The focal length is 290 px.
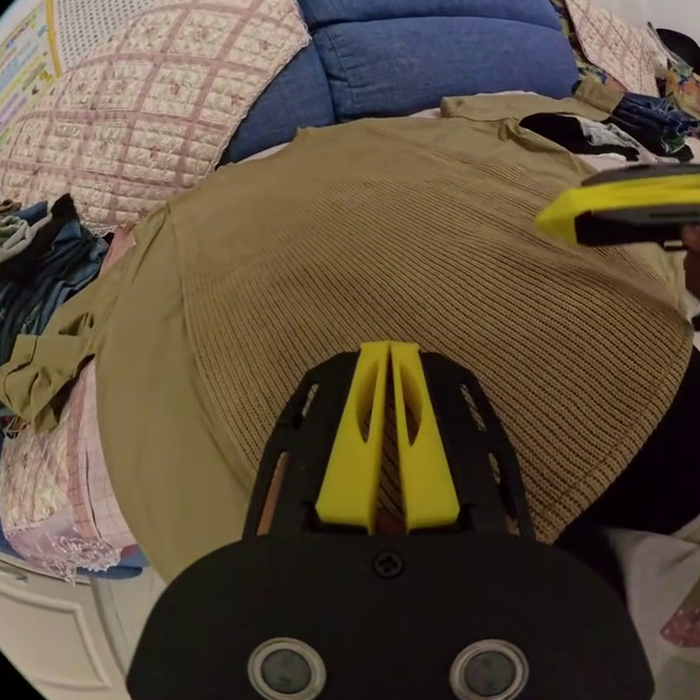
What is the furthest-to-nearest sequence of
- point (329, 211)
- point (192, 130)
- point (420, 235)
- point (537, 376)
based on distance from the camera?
point (192, 130) > point (329, 211) > point (420, 235) > point (537, 376)

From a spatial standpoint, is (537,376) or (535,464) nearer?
(535,464)

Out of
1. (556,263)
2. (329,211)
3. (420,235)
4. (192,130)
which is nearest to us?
(556,263)

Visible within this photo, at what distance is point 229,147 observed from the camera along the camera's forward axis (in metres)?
0.766

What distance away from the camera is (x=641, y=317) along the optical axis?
0.196 metres

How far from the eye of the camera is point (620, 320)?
0.207m

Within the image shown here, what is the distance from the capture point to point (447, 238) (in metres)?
0.359

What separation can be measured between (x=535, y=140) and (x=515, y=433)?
2.315 feet

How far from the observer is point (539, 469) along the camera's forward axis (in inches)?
6.91

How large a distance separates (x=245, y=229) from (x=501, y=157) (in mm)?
559

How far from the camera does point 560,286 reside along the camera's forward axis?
255mm

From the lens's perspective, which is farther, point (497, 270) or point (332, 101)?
point (332, 101)

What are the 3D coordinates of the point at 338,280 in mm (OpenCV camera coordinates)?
(-16, -88, 358)

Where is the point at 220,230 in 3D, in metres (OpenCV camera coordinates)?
(-0.269, -0.237, 0.526)

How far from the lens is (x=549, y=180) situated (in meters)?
0.403

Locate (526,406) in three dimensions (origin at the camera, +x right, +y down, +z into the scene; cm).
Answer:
(14.6, 4.8, 20.7)

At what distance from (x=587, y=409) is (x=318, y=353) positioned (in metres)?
0.263

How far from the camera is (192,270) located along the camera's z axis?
45.5 cm

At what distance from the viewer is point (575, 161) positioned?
430 mm

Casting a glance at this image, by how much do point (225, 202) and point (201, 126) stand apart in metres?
0.382

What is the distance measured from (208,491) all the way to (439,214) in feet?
1.541

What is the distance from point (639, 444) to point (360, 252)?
1.290 feet

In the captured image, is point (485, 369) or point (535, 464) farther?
point (485, 369)
